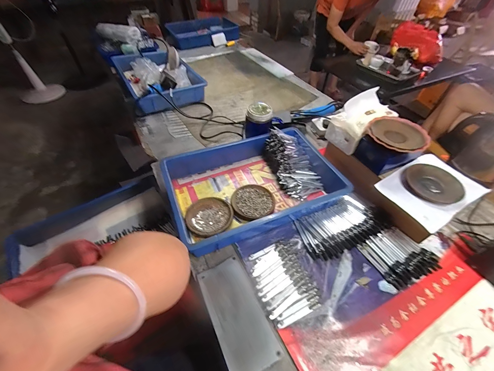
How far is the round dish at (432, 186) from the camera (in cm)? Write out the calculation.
Edge pixels: (401, 173), (464, 196)
True size ≈ 16.1 cm
Apparent size = √((464 - 401)² + (196 - 173)²) = 67 px
Focal length ≈ 220 px
Distance from the camera = focal length × true size / apparent size = 220 × 16.1 / 67 = 52.9 cm
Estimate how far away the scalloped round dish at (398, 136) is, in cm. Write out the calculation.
Edge pixels: (368, 124), (429, 145)
True size ≈ 15.6 cm
Apparent size = √((429 - 368)² + (145 - 124)²) = 65 px
Distance from the camera = focal length × true size / apparent size = 220 × 15.6 / 65 = 52.8 cm
